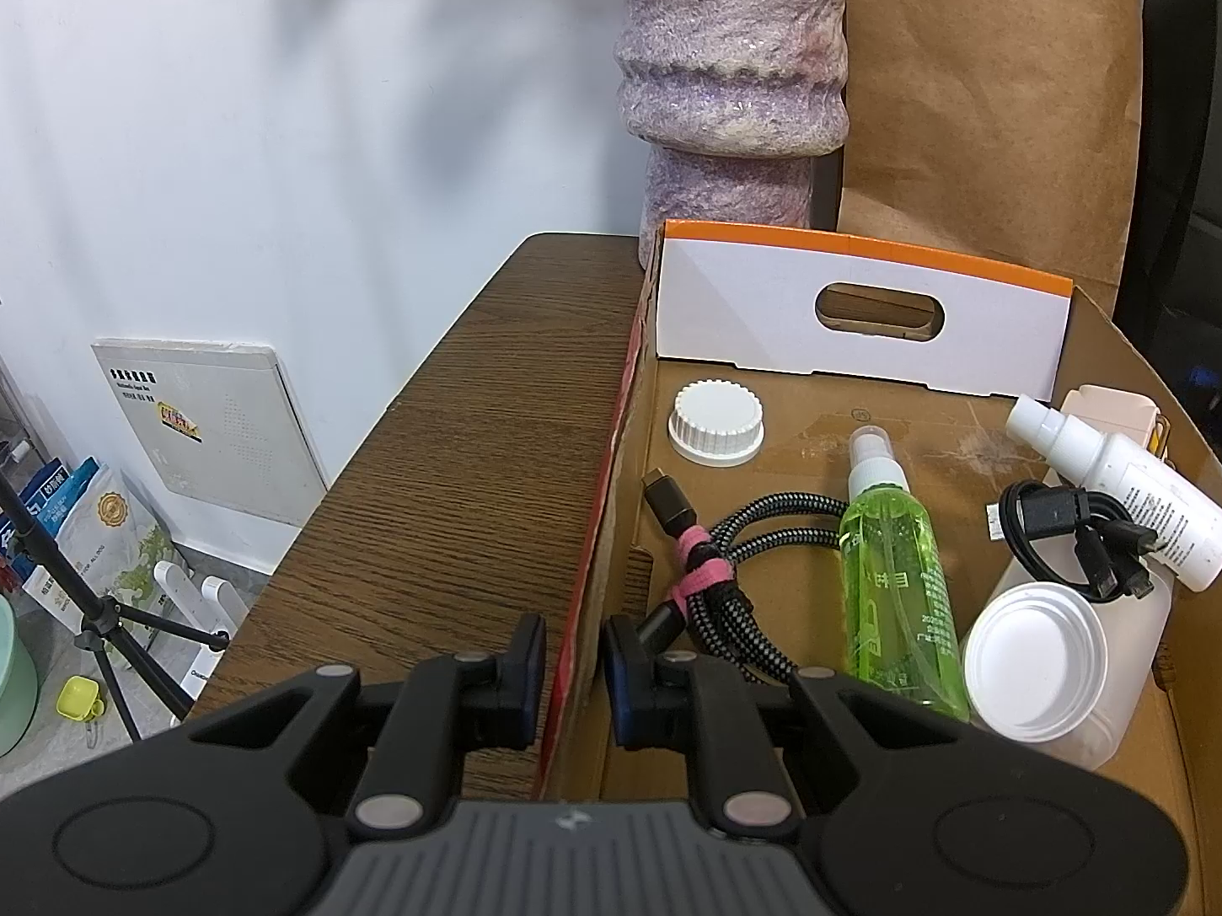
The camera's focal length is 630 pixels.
Can you tell me which is farther away, the green spray bottle at <899, 619> or the cardboard box at <974, 460>?
(A) the cardboard box (B) the green spray bottle

A

What width must the gripper clear to close on the white cap at <716, 418>?
(A) 7.3 centimeters (B) 13.7 centimeters (C) 3.9 centimeters

C

I'd like the distance from the camera to the white cap at <716, 418>.
(A) 11.6 centimeters (B) 24.8 centimeters (C) 53.4 centimeters

B

